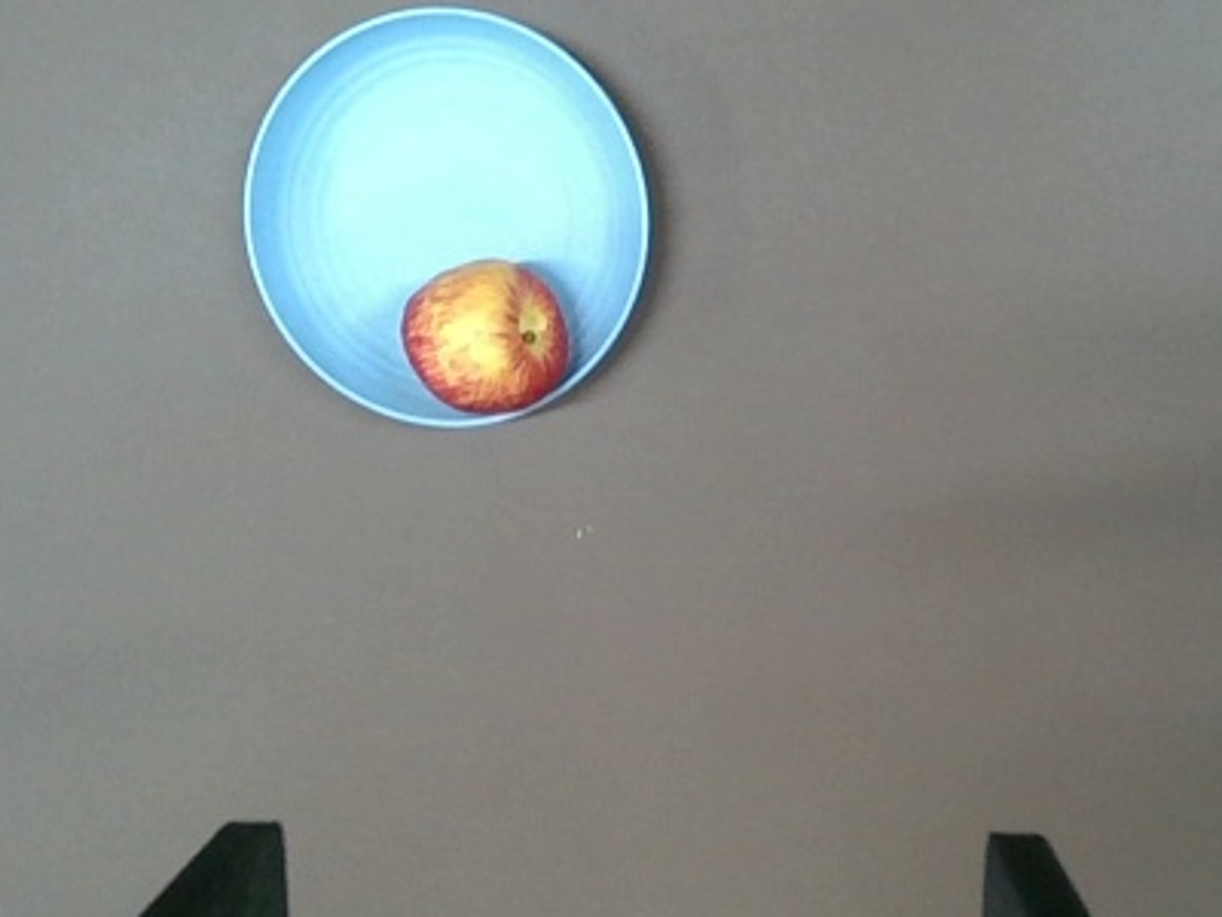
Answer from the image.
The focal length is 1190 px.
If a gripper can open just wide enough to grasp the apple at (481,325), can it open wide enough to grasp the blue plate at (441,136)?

no

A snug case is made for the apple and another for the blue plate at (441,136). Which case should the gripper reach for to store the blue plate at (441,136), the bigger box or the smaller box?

the bigger box

